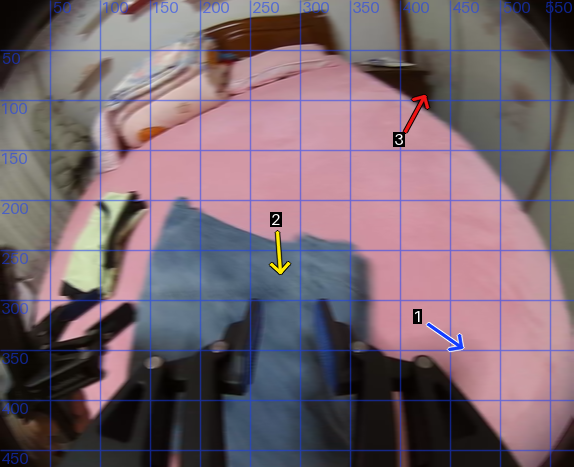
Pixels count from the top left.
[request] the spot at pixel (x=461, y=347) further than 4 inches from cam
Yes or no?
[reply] yes
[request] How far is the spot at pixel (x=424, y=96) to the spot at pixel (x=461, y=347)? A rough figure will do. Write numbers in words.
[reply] sixty-seven inches
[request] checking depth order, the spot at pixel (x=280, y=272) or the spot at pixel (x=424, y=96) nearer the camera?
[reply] the spot at pixel (x=280, y=272)
